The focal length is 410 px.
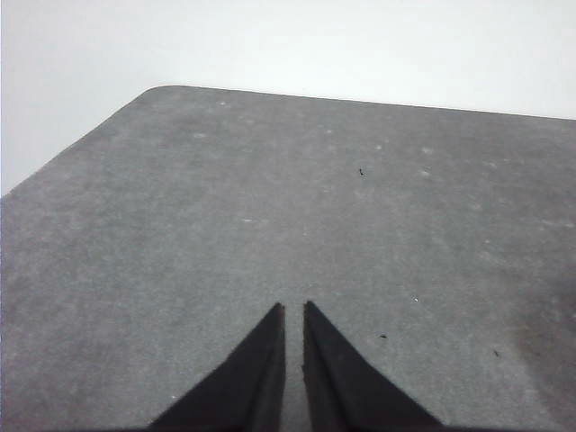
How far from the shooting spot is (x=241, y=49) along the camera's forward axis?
68.1 cm

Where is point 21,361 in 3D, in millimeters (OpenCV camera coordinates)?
(-161, 85, 241)

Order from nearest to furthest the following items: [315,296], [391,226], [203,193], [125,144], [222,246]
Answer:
[315,296], [222,246], [391,226], [203,193], [125,144]

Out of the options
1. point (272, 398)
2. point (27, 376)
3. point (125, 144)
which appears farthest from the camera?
point (125, 144)

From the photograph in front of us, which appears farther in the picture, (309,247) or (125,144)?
(125,144)

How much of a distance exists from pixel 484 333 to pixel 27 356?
0.293 metres

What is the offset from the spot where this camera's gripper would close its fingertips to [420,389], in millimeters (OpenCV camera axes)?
(74, 73, 120)

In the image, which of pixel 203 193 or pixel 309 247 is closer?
pixel 309 247

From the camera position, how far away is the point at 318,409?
97mm

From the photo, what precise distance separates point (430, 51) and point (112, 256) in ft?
1.913

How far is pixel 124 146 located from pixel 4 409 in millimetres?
345

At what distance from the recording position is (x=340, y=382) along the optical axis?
0.079 meters

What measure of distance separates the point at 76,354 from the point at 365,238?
0.238m

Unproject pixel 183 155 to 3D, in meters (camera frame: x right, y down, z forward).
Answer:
(-0.134, -0.074, 0.491)

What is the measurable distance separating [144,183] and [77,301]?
0.561ft

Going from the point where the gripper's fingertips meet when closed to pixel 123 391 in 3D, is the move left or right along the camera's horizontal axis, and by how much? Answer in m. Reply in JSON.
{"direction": "left", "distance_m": 0.096}

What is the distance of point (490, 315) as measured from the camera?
0.298 metres

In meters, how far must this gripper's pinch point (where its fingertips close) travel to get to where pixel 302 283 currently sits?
0.192

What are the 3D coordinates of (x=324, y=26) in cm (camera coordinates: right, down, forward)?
(4.7, -30.3, 65.5)

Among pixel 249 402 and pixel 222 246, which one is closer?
pixel 249 402

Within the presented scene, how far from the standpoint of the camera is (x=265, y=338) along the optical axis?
3.87 inches

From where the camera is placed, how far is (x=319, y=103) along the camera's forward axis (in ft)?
2.273

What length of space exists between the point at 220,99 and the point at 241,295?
0.462 meters

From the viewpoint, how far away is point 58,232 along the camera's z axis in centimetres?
34.8

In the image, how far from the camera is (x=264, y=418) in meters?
0.086

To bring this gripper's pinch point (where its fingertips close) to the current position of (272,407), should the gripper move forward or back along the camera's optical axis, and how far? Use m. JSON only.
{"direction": "back", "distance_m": 0.027}

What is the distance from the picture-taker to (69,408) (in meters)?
0.219
